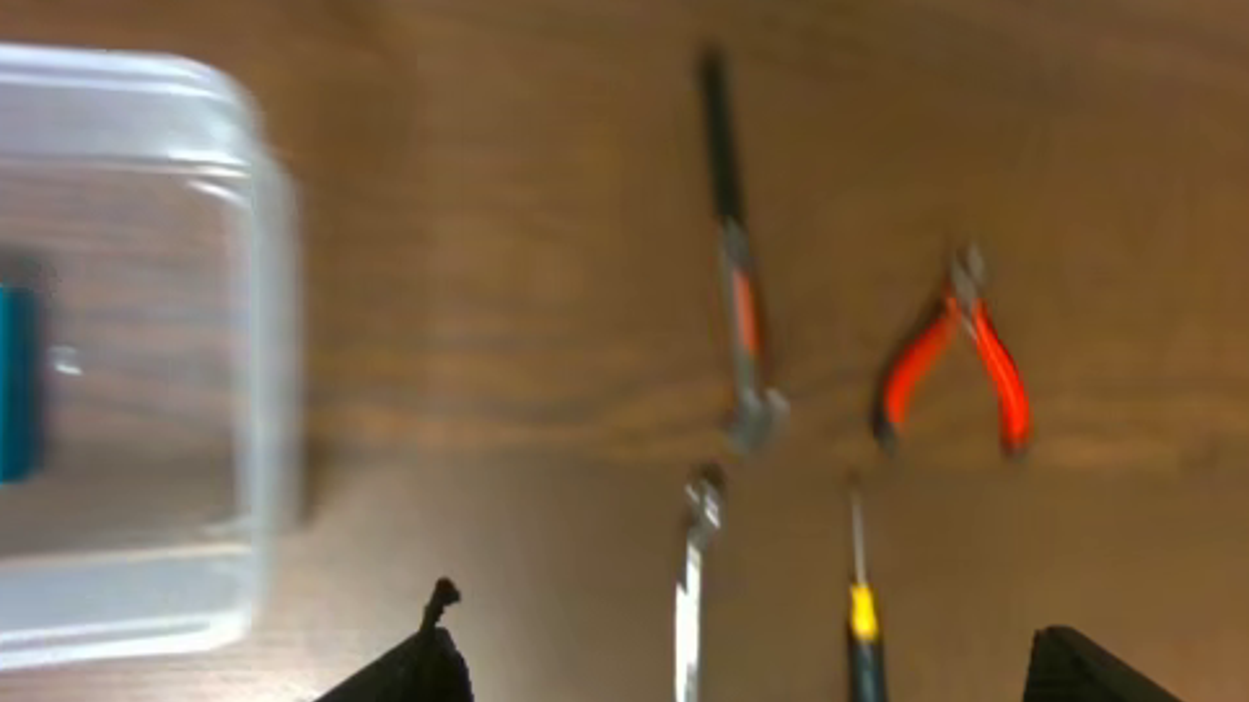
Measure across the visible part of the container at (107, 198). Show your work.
Actual size ≈ 24.7 cm
Opposite edges: (110, 53), (110, 656)
Size in the image = 656 - 53 = 603 px
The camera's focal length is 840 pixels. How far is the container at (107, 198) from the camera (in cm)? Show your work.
Depth = focal length * actual size / size in the image = 840 * 24.7 / 603 = 34.4 cm
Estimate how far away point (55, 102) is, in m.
0.334
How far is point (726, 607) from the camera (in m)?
0.404
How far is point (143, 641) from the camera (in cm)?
34.5
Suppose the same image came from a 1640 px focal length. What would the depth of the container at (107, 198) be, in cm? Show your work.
Depth = focal length * actual size / size in the image = 1640 * 24.7 / 603 = 67.2 cm
